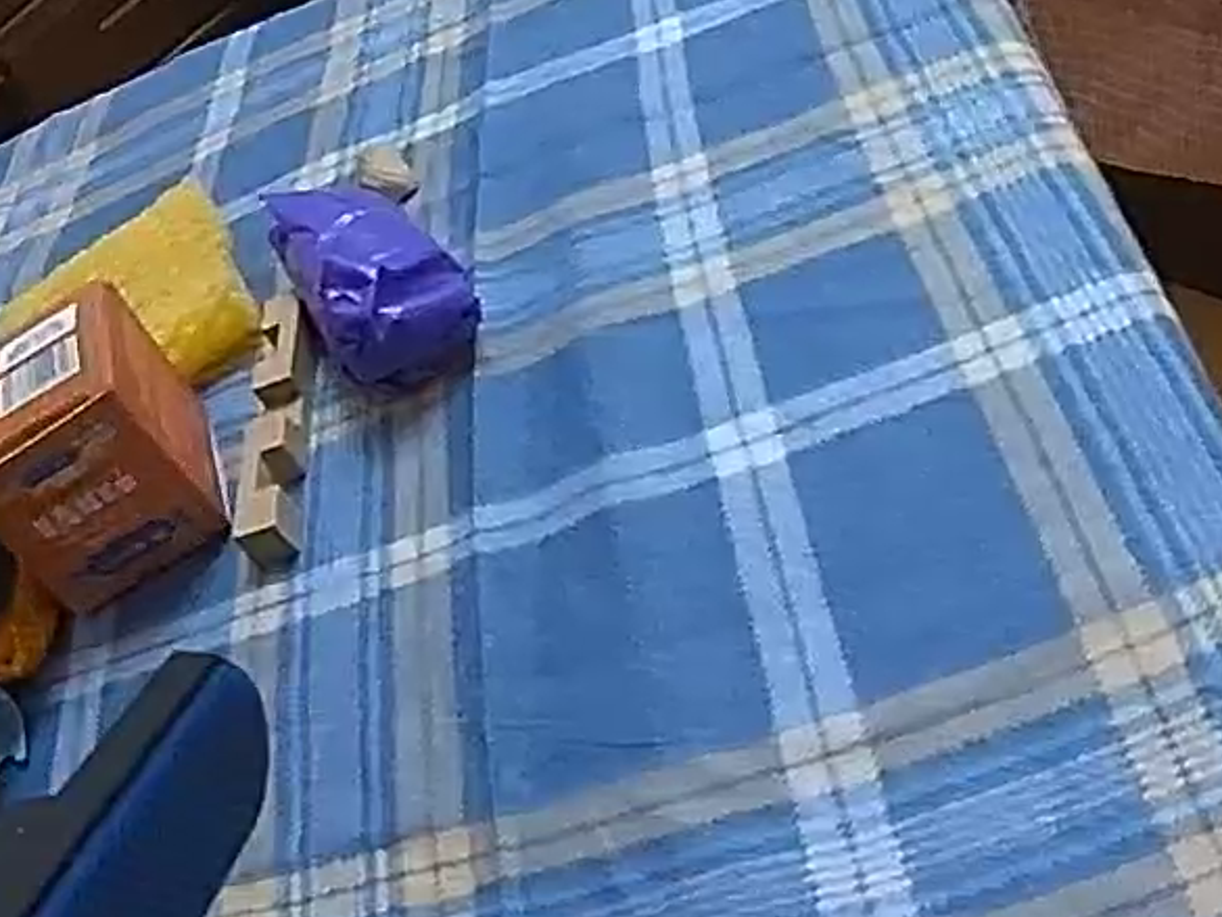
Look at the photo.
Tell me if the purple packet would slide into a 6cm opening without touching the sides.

Yes

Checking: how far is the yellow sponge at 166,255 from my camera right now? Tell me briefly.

Depth: 31.8cm.

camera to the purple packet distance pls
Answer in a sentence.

It's 25.9cm away.

